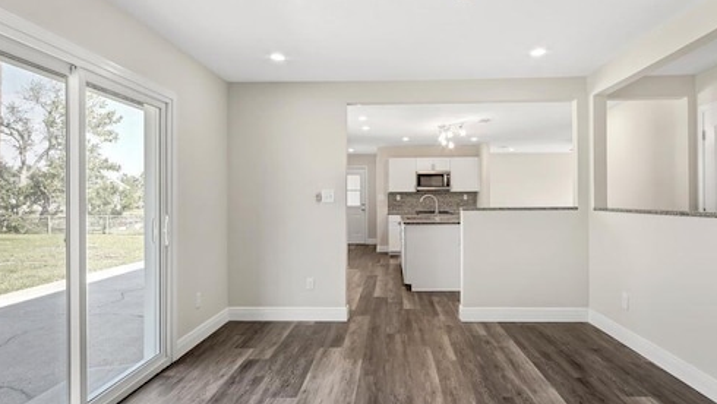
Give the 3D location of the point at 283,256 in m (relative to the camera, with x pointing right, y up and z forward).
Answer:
(-0.75, -0.55, 4.02)

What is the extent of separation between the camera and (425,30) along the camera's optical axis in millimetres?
2720

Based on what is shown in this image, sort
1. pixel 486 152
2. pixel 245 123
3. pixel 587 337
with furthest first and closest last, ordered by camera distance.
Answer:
pixel 486 152 → pixel 245 123 → pixel 587 337

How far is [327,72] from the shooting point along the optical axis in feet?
12.0

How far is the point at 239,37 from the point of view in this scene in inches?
115

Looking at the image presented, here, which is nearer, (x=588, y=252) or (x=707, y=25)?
(x=707, y=25)

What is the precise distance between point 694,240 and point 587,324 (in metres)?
1.54

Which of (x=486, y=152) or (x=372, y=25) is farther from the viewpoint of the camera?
(x=486, y=152)

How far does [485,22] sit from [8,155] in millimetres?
2752

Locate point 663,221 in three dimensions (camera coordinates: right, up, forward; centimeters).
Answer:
(221, -14, 270)

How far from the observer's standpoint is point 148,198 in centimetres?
291

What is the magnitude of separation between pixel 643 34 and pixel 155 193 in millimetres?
3764

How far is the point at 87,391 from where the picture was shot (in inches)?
88.4

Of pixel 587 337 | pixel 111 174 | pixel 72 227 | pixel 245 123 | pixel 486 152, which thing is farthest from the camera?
pixel 486 152

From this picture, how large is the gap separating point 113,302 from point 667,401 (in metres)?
3.48

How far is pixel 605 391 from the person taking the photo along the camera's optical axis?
2368 mm

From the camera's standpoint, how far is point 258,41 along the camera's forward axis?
2985mm

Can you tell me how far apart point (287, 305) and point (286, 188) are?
3.89 feet

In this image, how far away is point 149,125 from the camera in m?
2.94

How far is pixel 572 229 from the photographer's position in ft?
12.3

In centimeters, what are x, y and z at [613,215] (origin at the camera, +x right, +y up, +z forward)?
(226, -12, 332)

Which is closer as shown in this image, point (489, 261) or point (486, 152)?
point (489, 261)

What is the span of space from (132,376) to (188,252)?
1.00 metres
